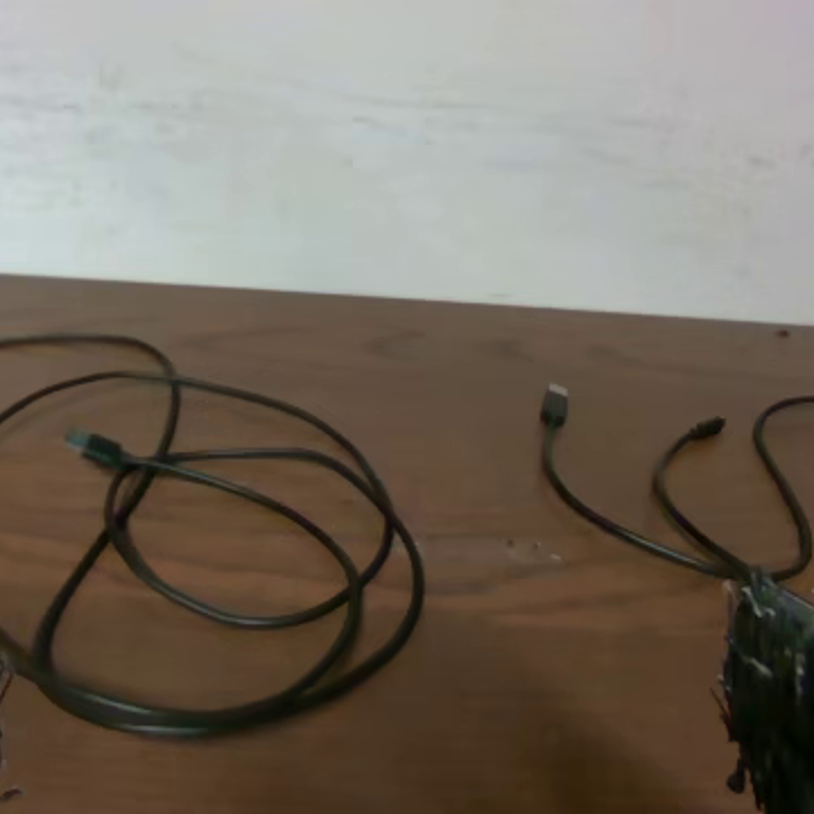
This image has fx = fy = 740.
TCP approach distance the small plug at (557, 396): 0.361 m.
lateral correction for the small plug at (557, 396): Right.
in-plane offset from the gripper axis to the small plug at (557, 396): Right: 0.133 m, down: 0.121 m.
